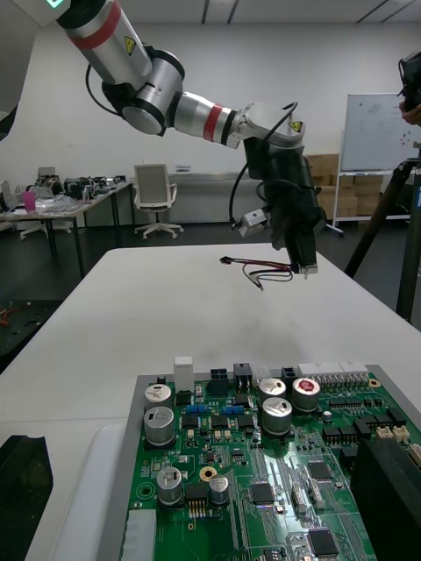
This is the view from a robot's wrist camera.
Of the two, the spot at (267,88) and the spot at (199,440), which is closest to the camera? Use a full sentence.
Comparing the spot at (267,88) with the spot at (199,440), the nearer to the camera is the spot at (199,440).
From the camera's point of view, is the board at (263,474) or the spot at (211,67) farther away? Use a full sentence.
Of the spot at (211,67) and the board at (263,474), the one with the larger depth is the spot at (211,67).
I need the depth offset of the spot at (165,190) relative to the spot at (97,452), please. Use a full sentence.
The camera's distance to the spot at (165,190) is greater than its distance to the spot at (97,452) by 4.18 metres.
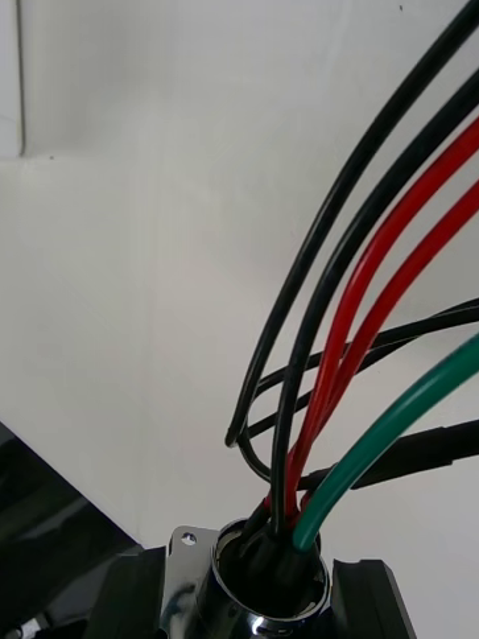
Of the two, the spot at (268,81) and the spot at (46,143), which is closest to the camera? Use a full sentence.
Comparing the spot at (268,81) with the spot at (46,143), the nearer to the camera is the spot at (268,81).
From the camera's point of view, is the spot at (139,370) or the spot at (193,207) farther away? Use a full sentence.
Of the spot at (193,207) and the spot at (139,370), the one with the larger depth is the spot at (139,370).
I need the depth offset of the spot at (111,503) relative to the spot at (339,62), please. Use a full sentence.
The camera's distance to the spot at (111,503) is greater than its distance to the spot at (339,62) by 0.18 metres.
